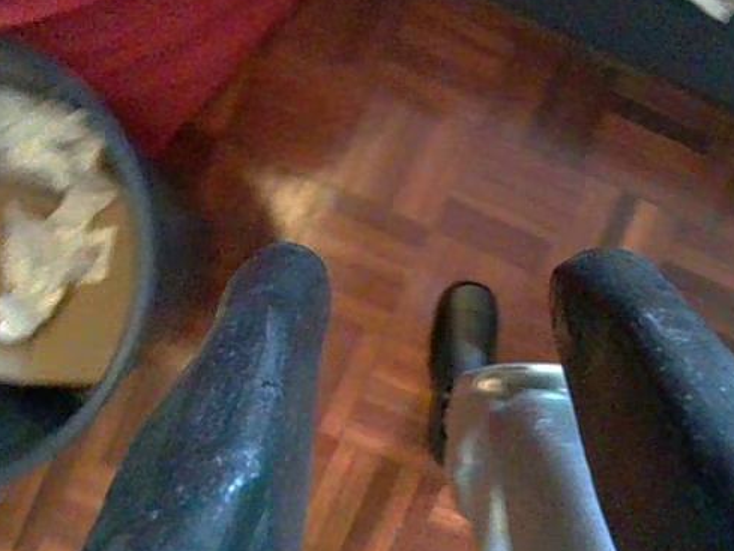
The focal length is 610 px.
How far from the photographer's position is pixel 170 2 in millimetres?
458

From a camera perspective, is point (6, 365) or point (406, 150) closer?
point (6, 365)

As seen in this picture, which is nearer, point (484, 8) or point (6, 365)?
point (6, 365)

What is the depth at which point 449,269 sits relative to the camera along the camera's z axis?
0.67m

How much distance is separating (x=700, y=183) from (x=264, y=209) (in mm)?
489

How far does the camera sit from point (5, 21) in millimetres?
367

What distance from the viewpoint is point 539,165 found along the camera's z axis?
659 millimetres

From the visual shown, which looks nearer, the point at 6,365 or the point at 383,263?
the point at 6,365

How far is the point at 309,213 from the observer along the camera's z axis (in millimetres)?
667

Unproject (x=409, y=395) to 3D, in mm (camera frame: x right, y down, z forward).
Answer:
(46, 131, 668)

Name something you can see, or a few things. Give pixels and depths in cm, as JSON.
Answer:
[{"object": "bin", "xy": [65, 334], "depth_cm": 52.3}]

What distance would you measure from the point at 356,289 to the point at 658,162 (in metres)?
0.37

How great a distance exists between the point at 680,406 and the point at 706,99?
2.353 feet

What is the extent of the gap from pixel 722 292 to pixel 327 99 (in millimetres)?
494

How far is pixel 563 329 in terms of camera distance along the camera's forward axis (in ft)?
0.33

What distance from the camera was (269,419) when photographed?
62mm

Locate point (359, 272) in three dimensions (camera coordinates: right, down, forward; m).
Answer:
(-0.008, -0.004, 0.668)

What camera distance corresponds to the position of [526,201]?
2.169 feet
